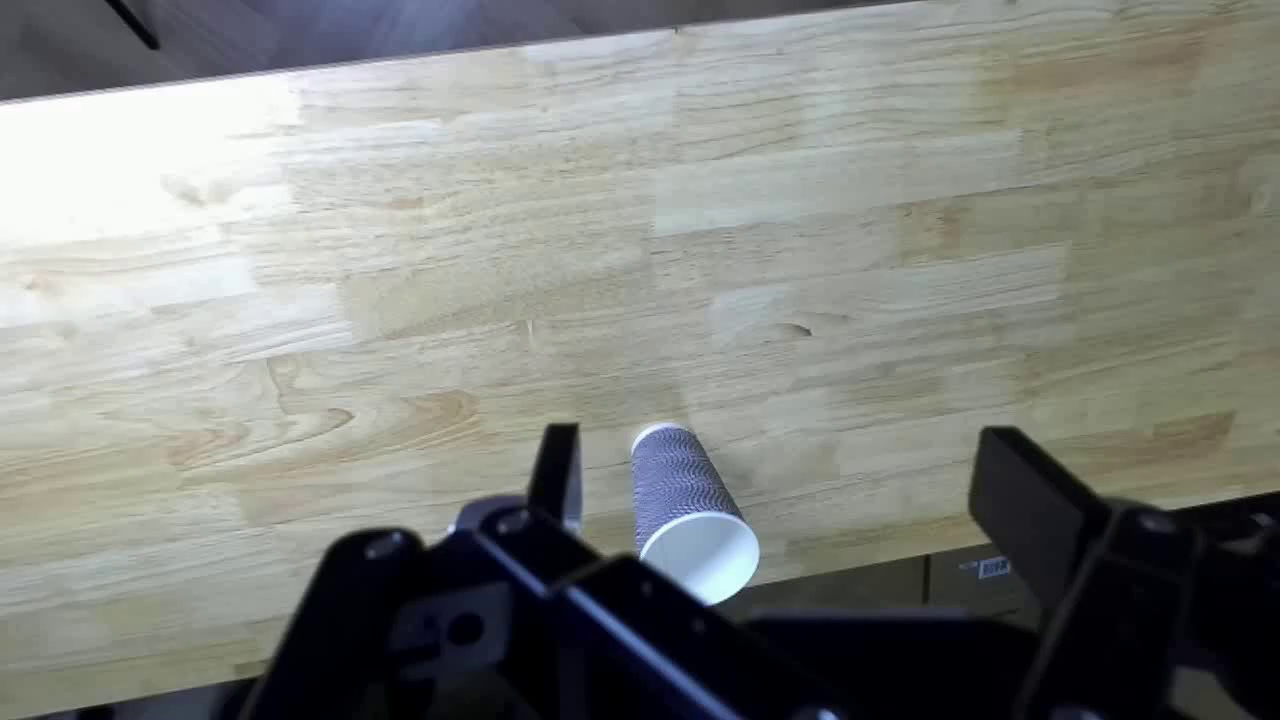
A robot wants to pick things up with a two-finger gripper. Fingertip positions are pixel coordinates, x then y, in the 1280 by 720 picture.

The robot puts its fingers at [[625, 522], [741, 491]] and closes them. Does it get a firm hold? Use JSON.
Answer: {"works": true}

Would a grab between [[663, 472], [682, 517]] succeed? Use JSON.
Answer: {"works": true}

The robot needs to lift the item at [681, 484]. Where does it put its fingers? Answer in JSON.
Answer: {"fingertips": [[625, 523], [739, 485]]}

